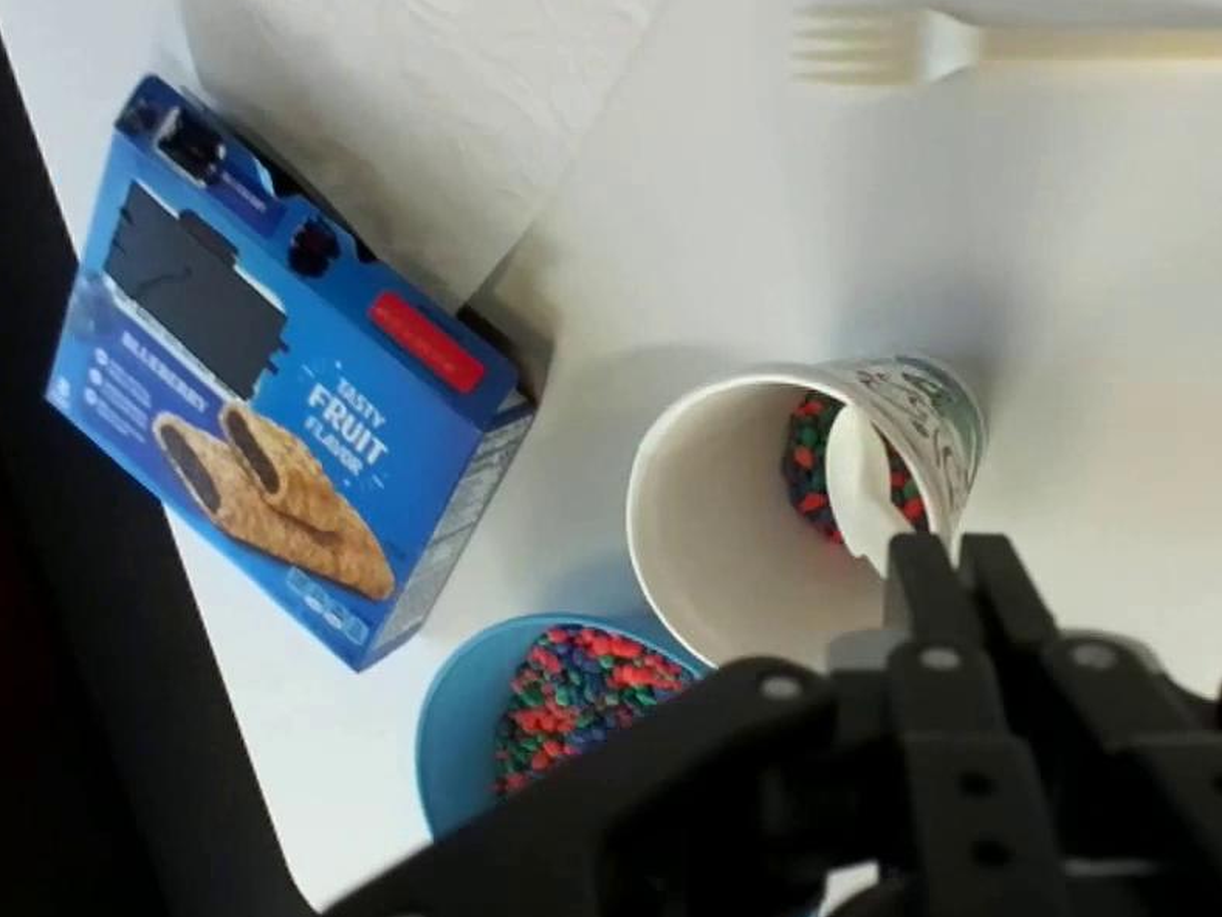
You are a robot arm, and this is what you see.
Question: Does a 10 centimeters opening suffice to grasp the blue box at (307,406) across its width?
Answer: No

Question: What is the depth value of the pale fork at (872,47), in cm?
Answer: 37 centimeters

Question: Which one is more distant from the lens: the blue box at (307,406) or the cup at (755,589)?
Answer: The blue box

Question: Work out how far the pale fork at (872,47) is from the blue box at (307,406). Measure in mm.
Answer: 260 millimeters

